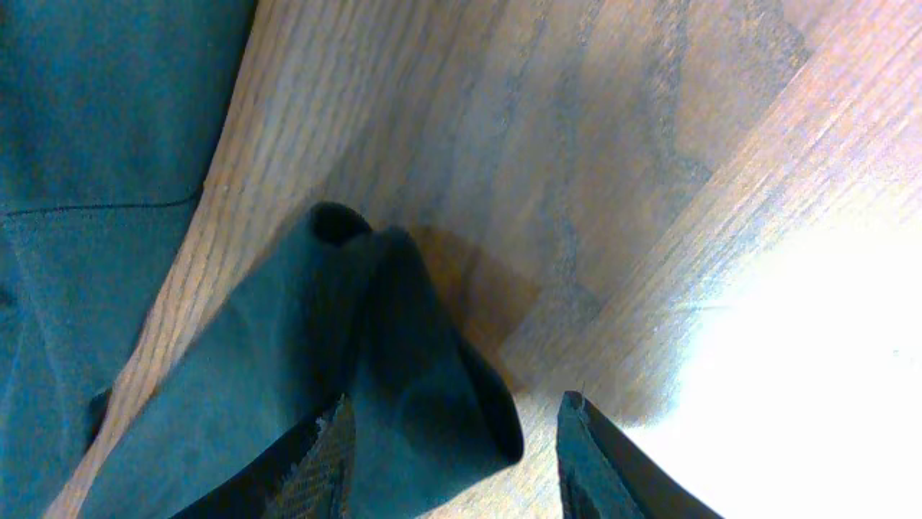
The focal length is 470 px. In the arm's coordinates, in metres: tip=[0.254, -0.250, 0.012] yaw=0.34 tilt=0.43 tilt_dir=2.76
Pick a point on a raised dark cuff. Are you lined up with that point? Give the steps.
Raised dark cuff: at (411, 361)
Where the gripper would land: (477, 398)
Offset right in the image ≈ -0.017 m
Offset up in the image ≈ 0.007 m
Image right, in the arm's axes = (cos(yaw), sin(yaw)) = (cos(0.34), sin(0.34)) = (0.943, 0.333)
Image up, in the arm's axes = (-sin(yaw), cos(yaw)) = (-0.333, 0.943)
Move = offset right × image right + offset up × image up = -0.017 × (0.943, 0.333) + 0.007 × (-0.333, 0.943) = (-0.018, 0.001) m
Goal = tip + move = (0.254, -0.250) + (-0.018, 0.001) = (0.236, -0.249) m
Length of the move = √((-0.018)² + 0.001²) = 0.018 m
Lined up (within 0.02 m)? 0.018 < 0.02, so yes
